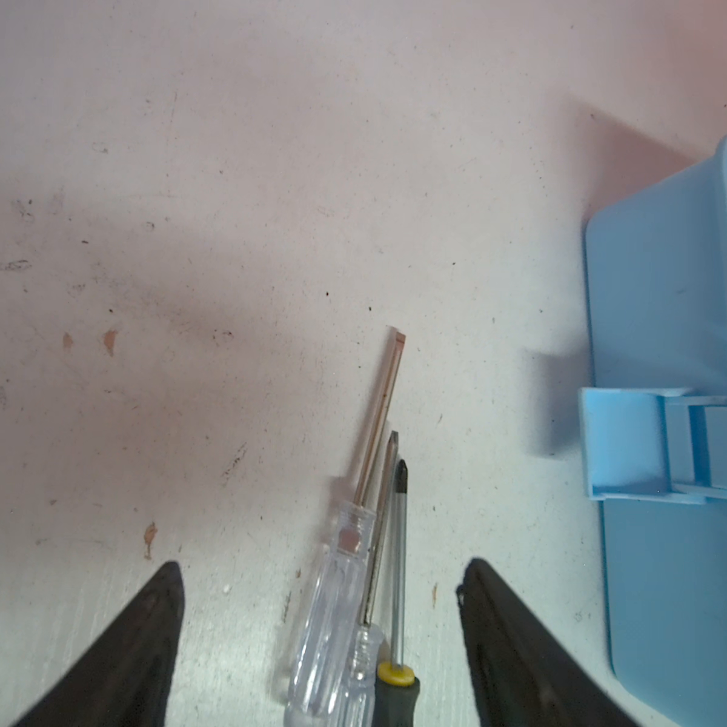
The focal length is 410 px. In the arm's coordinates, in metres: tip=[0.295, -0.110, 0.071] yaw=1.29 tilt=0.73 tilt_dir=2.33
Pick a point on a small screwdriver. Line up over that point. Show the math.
Small screwdriver: at (398, 685)
Spot straight below the gripper: (247, 529)
Gap right in the picture ≈ 0.057 m
Gap up in the picture ≈ -0.056 m
Picture right, in the arm's axes = (cos(yaw), sin(yaw)) = (cos(1.29), sin(1.29)) = (0.277, 0.961)
Picture up, in the arm's axes = (-sin(yaw), cos(yaw)) = (-0.961, 0.277)
Move = gap right · picture right + gap up · picture up = 0.057 · (0.277, 0.961) + (-0.056) · (-0.961, 0.277) = (0.070, 0.039) m
Goal = tip + move = (0.295, -0.110) + (0.070, 0.039) = (0.365, -0.071) m
Length of the move = √(0.070² + 0.039²) = 0.080 m
Lined up already (within 0.02 m)? 0.080 ≥ 0.02, so no
